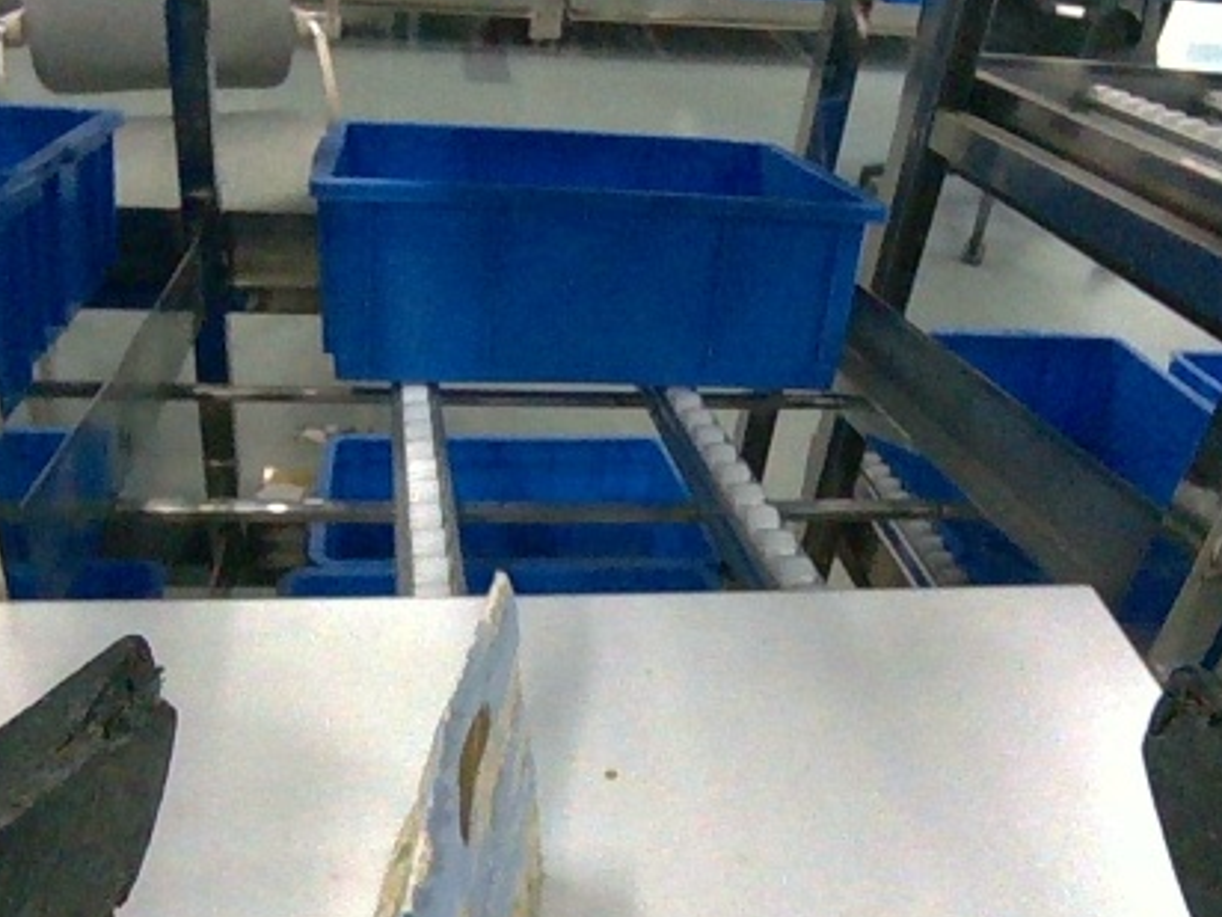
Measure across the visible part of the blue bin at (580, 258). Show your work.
True span ≈ 45.3 cm
Edge pixels: (322, 249), (855, 268)
Span in pixels = sqrt((855 - 322)^2 + (268 - 249)^2) = 533 px
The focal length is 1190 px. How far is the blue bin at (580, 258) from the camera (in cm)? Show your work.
Depth = focal length * true span / span in pixels = 1190 * 45.3 / 533 = 101.1 cm
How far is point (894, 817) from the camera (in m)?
0.499
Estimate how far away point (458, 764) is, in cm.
32.7
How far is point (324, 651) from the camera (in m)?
0.550
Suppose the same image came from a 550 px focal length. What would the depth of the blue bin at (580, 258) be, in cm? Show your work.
Depth = focal length * true span / span in pixels = 550 * 45.3 / 533 = 46.7 cm
